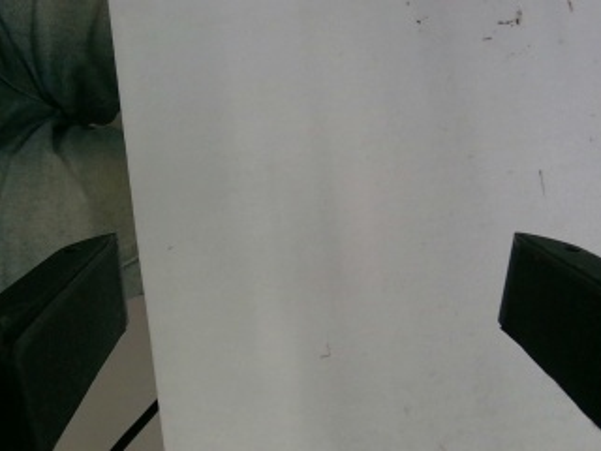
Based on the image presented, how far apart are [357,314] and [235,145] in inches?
4.78

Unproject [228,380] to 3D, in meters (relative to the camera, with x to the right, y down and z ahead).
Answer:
(-0.041, 0.088, 0.231)

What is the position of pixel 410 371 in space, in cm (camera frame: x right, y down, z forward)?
(6.1, 8.1, 23.1)

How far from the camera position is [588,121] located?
243mm

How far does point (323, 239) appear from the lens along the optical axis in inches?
9.35

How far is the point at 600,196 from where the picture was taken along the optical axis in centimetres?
23.9

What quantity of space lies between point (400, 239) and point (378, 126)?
67 mm

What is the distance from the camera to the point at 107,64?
405 millimetres

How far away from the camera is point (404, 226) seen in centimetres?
23.8

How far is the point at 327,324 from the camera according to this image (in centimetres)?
23.3

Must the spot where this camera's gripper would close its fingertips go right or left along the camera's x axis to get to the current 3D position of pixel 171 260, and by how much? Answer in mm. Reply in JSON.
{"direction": "left", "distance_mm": 78}

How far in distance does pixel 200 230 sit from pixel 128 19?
141mm

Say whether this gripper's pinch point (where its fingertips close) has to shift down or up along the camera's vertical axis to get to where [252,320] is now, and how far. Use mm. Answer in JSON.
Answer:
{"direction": "down", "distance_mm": 48}

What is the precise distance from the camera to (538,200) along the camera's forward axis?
0.24 metres

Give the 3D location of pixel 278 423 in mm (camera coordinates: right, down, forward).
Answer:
(-12, 112, 229)

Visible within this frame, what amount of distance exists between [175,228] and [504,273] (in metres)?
0.19

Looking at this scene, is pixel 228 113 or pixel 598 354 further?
pixel 228 113

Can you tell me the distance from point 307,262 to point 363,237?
0.04m

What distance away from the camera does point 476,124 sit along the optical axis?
24.3 centimetres

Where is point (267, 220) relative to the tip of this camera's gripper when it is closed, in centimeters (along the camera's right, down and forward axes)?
(-2.1, -0.9, 12.6)

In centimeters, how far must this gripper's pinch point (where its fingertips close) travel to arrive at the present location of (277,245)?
12.5

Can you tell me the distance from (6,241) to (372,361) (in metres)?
0.30

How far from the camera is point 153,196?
23.9cm

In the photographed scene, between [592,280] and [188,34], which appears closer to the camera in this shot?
[592,280]
